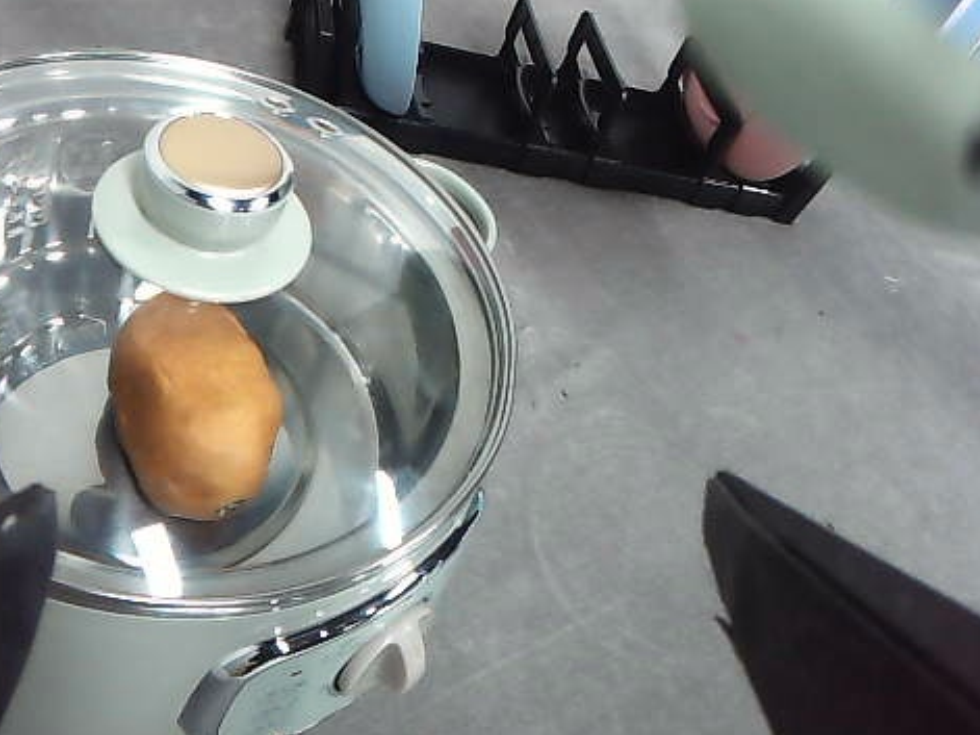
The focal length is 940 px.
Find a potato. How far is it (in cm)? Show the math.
Position in the image: (194, 392)
Edges: (147, 303), (239, 503)
Span in the image = √((239 - 147)² + (503 - 303)²) = 220 px
Actual span ≈ 8.3 cm
Distance = focal length · actual span / span in the image = 940 · 8.3 / 220 = 35.5 cm
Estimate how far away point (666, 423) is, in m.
0.56
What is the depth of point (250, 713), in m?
0.29
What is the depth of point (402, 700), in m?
0.40
